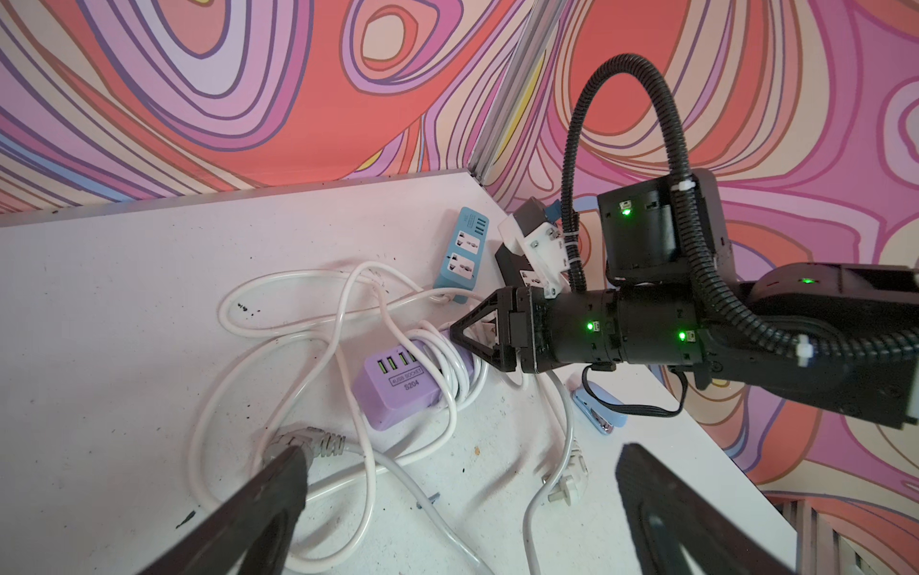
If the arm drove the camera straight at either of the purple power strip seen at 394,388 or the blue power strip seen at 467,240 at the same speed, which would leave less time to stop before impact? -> the purple power strip
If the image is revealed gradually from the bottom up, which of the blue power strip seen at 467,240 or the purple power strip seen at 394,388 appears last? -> the blue power strip
